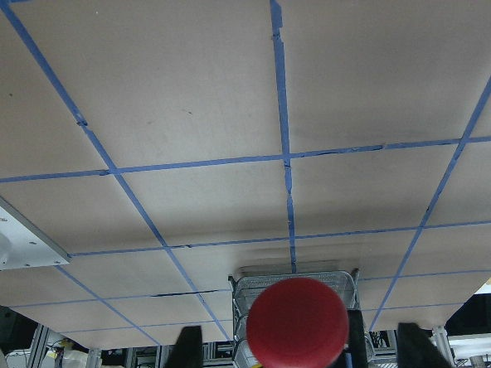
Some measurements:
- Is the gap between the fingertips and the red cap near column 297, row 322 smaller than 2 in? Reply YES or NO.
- YES.
